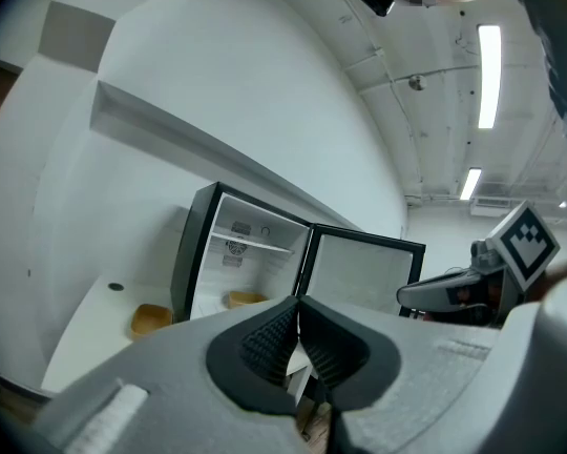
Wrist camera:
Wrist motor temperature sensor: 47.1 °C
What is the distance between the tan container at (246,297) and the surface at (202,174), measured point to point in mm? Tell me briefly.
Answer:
Roughly 630 mm in a straight line.
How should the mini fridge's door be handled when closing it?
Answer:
Push it gently by its edge
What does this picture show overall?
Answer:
A wide-angle view past a dark gripper shows an open mini fridge on a white surface, with tan containers and a white room with ceiling lights.
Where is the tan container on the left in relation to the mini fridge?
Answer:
Next to it, on the white surface
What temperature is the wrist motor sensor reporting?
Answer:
The wrist motor sensor reports 47.1 °C.
